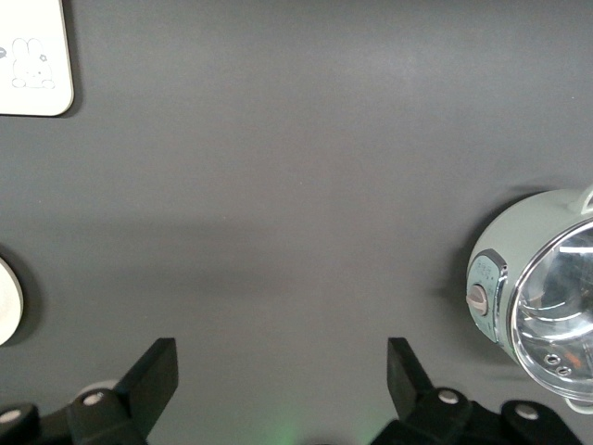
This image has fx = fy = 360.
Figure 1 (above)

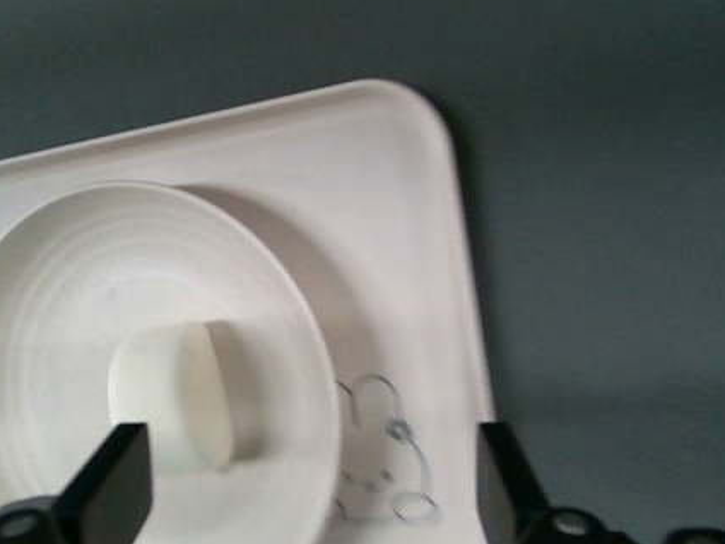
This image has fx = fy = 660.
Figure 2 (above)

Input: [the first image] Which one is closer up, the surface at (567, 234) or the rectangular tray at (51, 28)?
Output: surface at (567, 234)
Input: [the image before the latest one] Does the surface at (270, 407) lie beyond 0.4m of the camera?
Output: Yep.
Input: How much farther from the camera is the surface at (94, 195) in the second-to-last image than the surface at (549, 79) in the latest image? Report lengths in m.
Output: 0.271
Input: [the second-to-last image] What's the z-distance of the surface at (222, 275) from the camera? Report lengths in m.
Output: 0.561
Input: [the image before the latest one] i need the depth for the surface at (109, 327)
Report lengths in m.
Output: 0.593
